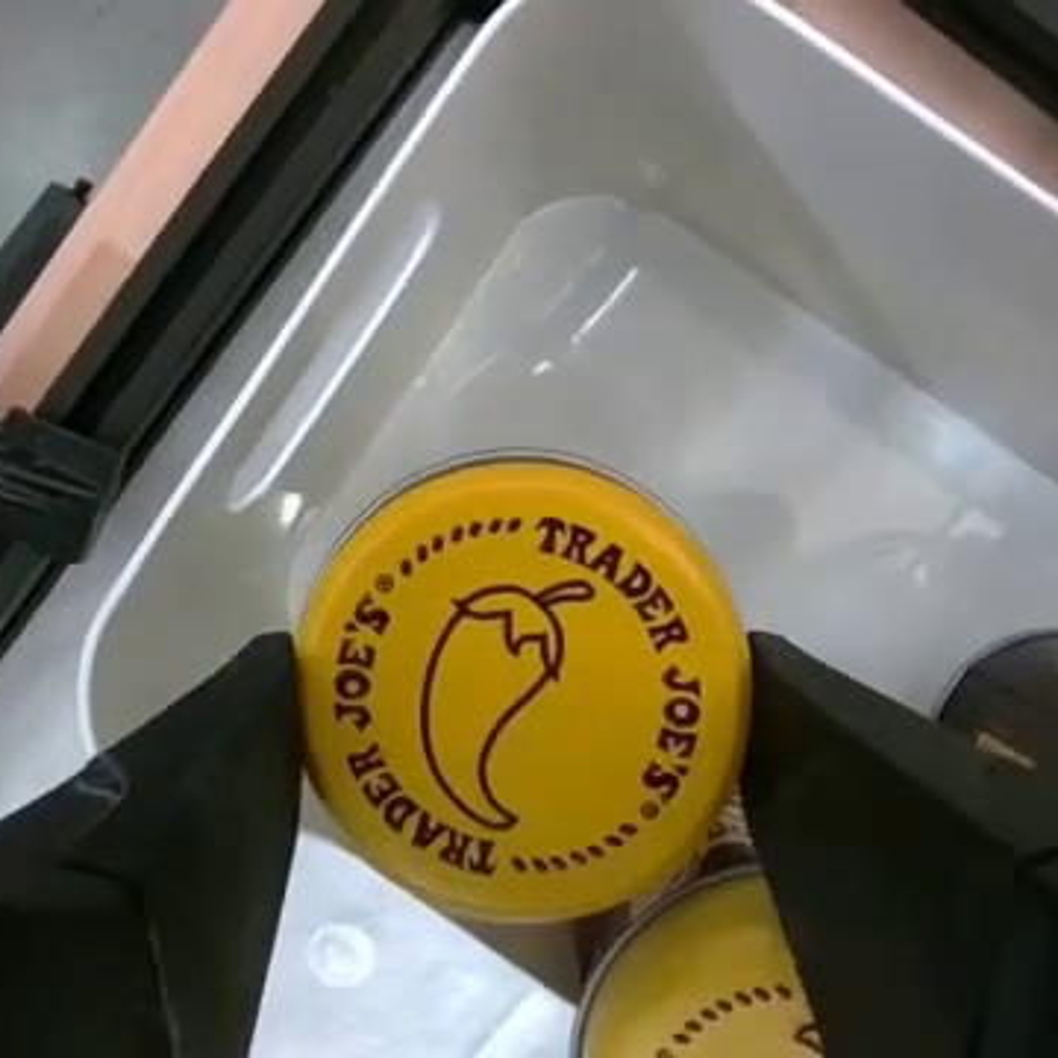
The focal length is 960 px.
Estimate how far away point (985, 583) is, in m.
0.196
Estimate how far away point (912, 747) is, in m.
0.077
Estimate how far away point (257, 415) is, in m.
0.137
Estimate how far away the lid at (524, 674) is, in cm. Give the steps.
Physical size ≈ 4.7 cm
Endpoints: (524, 459), (524, 918)
Apparent size = 918 - 459 = 459 px
Depth = focal length * physical size / apparent size = 960 * 4.7 / 459 = 9.8 cm
